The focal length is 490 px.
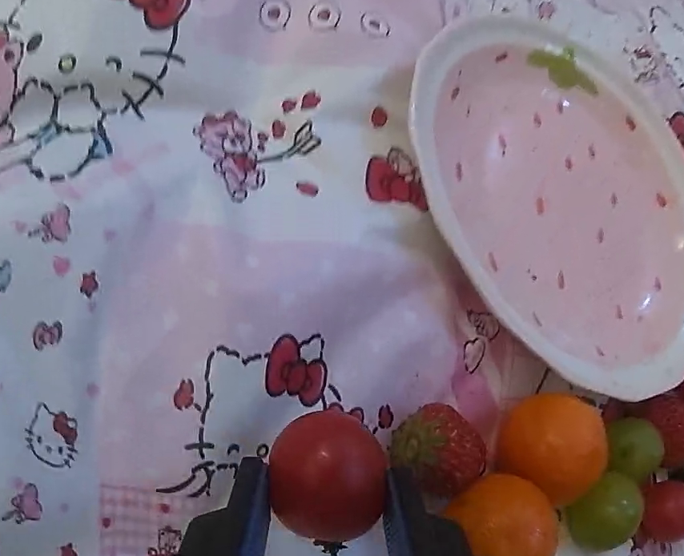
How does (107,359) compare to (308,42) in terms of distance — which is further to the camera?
(308,42)

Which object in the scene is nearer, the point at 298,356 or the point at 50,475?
the point at 50,475

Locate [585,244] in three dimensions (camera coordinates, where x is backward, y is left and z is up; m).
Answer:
(-0.226, -0.121, 0.020)

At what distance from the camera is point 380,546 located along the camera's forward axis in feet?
0.479

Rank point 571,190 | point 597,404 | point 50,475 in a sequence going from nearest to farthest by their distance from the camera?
point 50,475
point 597,404
point 571,190

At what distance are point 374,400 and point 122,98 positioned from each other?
14.6 centimetres

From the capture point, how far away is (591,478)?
0.151 meters

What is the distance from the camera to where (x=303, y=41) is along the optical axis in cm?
19.9

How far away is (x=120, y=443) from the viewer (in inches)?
5.05

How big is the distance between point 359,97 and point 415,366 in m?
0.112

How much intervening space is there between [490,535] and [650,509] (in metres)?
0.101

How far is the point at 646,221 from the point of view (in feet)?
0.801

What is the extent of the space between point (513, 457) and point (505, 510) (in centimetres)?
2.7

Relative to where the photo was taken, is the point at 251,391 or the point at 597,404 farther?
the point at 597,404

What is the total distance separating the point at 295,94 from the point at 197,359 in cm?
11.5

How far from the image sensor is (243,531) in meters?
0.081

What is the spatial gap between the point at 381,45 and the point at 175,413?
6.87 inches

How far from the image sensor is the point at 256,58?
19.2 cm

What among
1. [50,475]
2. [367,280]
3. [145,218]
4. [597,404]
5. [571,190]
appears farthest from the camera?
[571,190]

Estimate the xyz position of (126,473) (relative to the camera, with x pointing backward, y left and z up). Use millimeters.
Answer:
(-127, 64, -56)

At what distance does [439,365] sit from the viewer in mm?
171

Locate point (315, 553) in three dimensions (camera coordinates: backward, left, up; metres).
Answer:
(-0.140, 0.008, -0.088)

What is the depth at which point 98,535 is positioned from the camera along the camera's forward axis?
0.391ft
